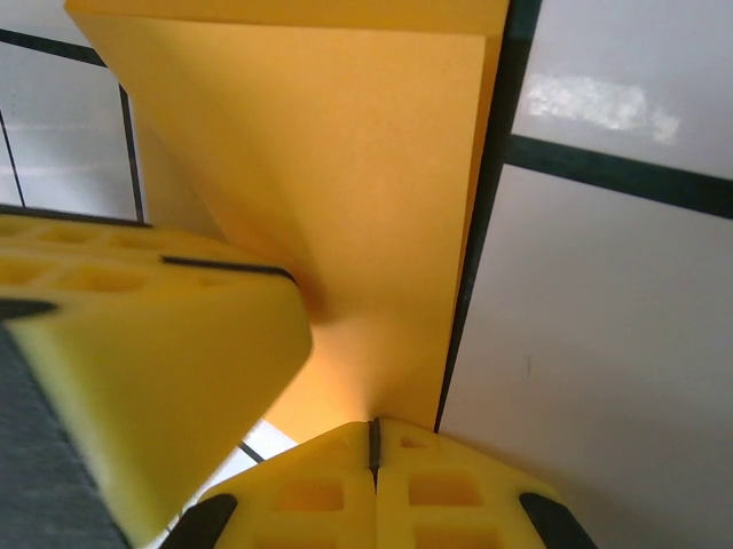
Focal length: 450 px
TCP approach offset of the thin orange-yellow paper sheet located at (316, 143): 5 millimeters.
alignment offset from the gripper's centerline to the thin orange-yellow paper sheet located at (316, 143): 10 millimeters to the left; 60 millimeters up.
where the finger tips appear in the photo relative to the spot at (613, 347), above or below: Below.
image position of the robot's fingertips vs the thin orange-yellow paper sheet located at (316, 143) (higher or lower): Lower.
